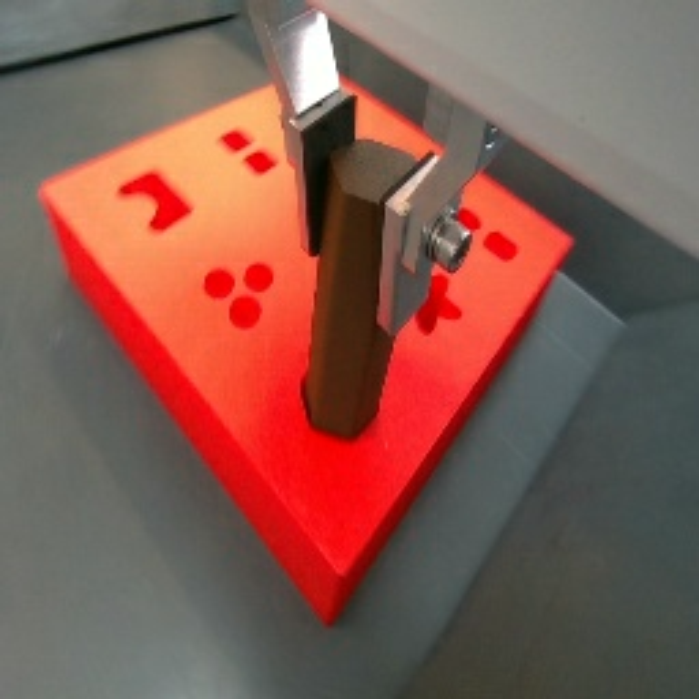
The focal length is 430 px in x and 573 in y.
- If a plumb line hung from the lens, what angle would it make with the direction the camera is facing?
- 42 degrees
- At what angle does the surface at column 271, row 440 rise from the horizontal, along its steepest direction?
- 1 degree
